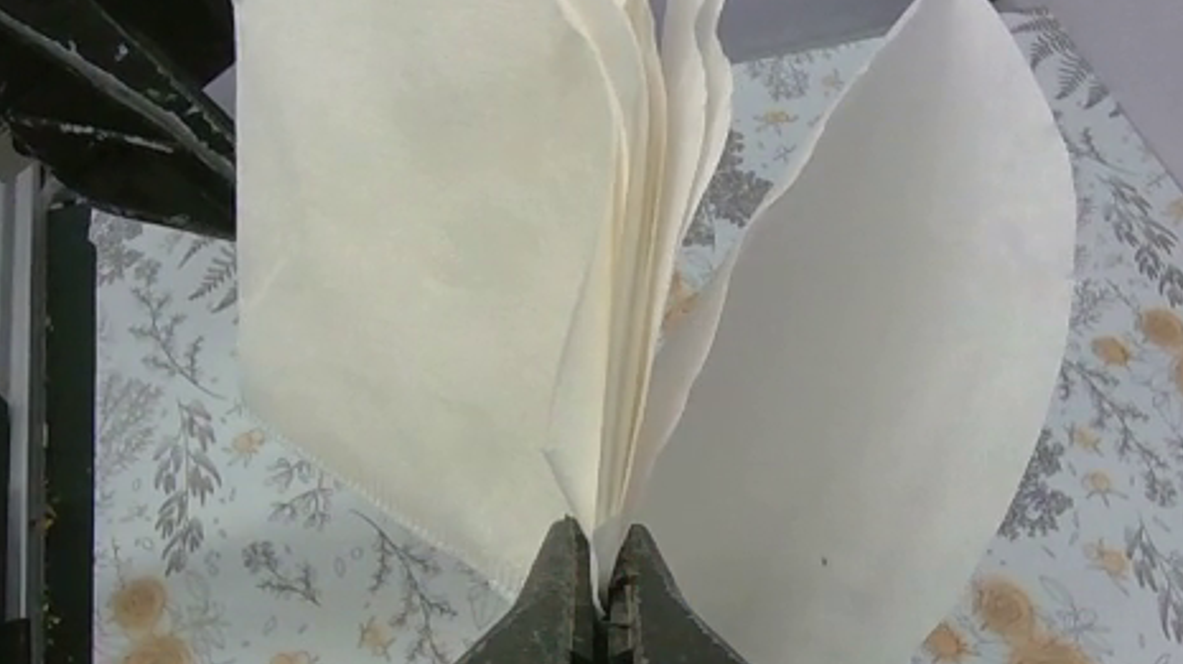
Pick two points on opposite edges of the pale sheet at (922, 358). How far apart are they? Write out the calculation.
True span ≈ 5.8 cm
Edge pixels: (726, 270), (1044, 414)
Span in pixels = √((1044 - 726)² + (414 - 270)²) = 349 px
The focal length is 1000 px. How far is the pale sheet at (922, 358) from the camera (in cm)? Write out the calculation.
Depth = focal length × true span / span in pixels = 1000 × 5.8 / 349 = 16.6 cm
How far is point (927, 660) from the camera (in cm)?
50.1
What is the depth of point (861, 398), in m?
0.16
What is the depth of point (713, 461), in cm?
15.6
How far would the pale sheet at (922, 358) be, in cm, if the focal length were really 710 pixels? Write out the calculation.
Depth = focal length × true span / span in pixels = 710 × 5.8 / 349 = 11.8 cm
